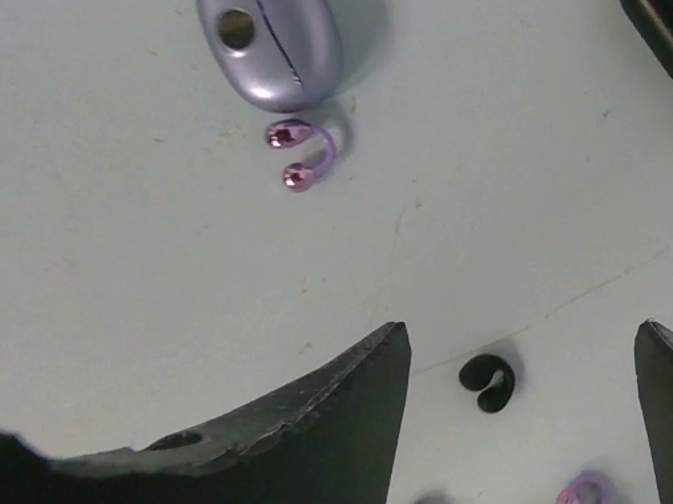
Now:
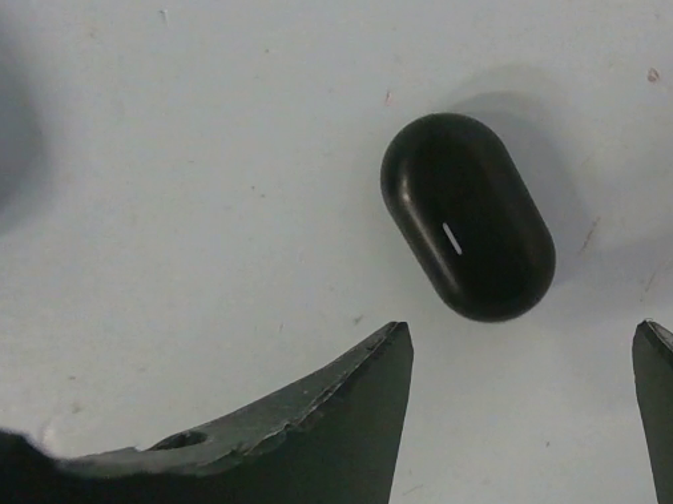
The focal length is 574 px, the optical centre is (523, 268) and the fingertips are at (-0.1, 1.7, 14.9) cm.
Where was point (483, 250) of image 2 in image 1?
out of view
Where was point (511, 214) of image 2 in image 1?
out of view
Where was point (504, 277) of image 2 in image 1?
out of view
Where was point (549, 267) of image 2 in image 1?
out of view
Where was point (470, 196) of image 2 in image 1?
out of view
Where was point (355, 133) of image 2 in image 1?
out of view
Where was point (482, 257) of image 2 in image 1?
out of view
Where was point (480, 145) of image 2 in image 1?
out of view
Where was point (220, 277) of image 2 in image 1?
[507, 93]
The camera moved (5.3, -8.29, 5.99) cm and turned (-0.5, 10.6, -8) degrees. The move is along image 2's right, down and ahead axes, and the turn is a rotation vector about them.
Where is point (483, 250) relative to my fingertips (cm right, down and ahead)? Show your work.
In image 1: out of view, so can't triangulate
Depth ≈ 16.9 cm
Right of the camera = (x − centre x) × depth / focal length = (483 − 523) × 16.9 / 574 = -1.2 cm
Down from the camera = (y − centre y) × depth / focal length = (250 − 268) × 16.9 / 574 = -0.5 cm
From the fingertips = (right, down, depth) − fingertips = (-1.2, -0.5, 16.9) − (-0.1, 1.7, 14.9) = (-1.1, -2.2, 2.0) cm
Between the fingers? no
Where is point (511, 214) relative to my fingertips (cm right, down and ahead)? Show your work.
In image 1: out of view, so can't triangulate
Depth ≈ 17.0 cm
Right of the camera = (x − centre x) × depth / focal length = (511 − 523) × 17.0 / 574 = -0.4 cm
Down from the camera = (y − centre y) × depth / focal length = (214 − 268) × 17.0 / 574 = -1.6 cm
From the fingertips = (right, down, depth) − fingertips = (-0.4, -1.6, 17.0) − (-0.1, 1.7, 14.9) = (-0.3, -3.3, 2.1) cm
Between the fingers? no
